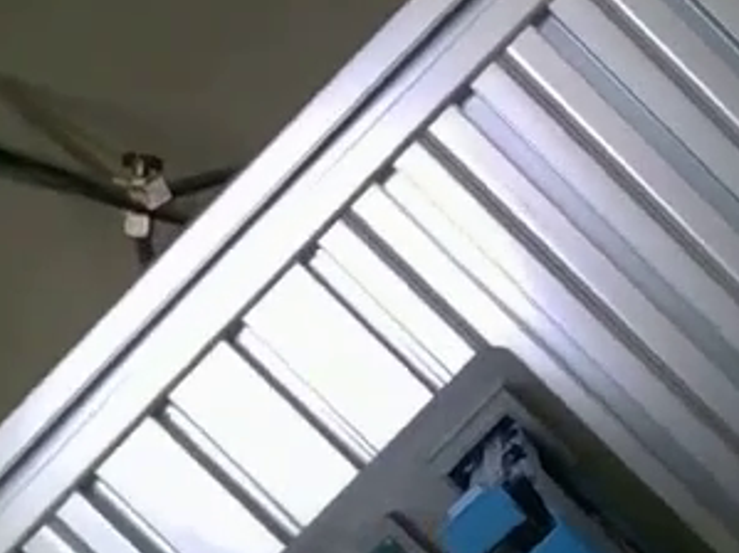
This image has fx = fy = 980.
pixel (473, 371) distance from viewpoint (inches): 13.7
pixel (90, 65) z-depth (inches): 46.9
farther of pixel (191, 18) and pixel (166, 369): pixel (191, 18)
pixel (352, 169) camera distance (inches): 14.3
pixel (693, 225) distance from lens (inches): 13.7
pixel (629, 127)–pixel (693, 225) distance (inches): 1.7
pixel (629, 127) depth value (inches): 13.9
